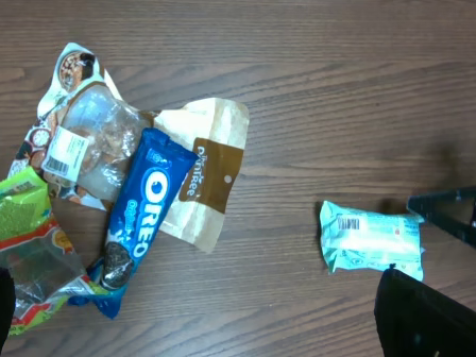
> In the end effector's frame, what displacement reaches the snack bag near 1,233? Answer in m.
0.170 m left / 0.118 m down / 0.180 m forward
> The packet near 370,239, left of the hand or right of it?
right
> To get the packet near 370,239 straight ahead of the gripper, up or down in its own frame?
down
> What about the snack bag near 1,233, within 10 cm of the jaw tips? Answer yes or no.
no
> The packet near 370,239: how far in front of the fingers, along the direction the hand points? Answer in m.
approximately 0.240 m
